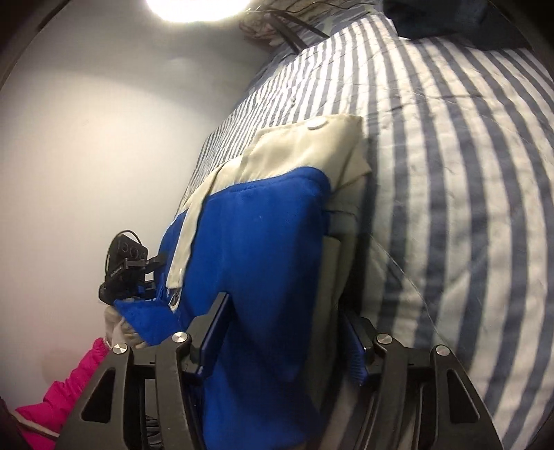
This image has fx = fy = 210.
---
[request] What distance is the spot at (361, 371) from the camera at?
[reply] 68 millimeters
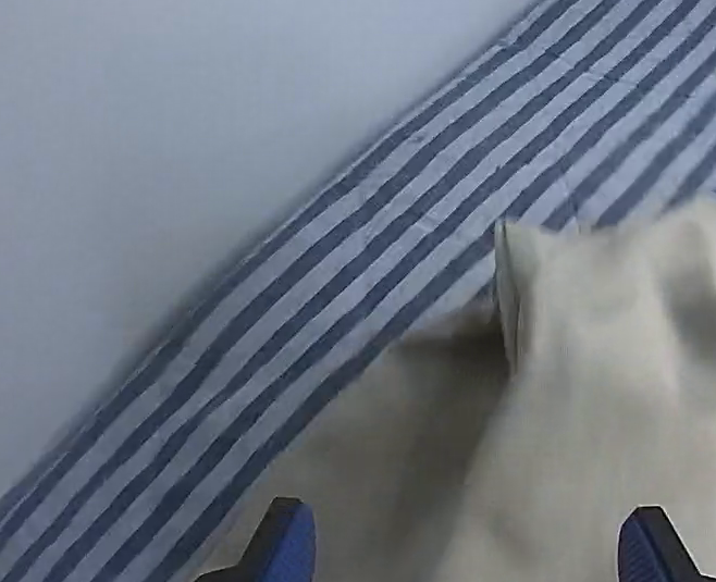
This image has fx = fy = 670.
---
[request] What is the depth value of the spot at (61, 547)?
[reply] 269 millimeters
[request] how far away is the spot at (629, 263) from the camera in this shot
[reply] 260 millimeters
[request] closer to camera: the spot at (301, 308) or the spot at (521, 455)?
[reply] The spot at (521, 455)
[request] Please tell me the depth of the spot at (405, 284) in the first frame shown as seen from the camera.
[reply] 81 millimeters
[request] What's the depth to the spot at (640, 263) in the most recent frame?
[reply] 259 millimeters
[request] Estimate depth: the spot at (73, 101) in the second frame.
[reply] 240 millimeters
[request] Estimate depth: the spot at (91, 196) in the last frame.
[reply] 264 millimeters
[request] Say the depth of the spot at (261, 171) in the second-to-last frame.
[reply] 159 millimeters
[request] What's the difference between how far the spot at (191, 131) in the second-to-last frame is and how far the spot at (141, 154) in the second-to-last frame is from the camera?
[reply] 105 millimeters
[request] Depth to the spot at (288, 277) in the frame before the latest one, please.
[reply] 93 millimeters
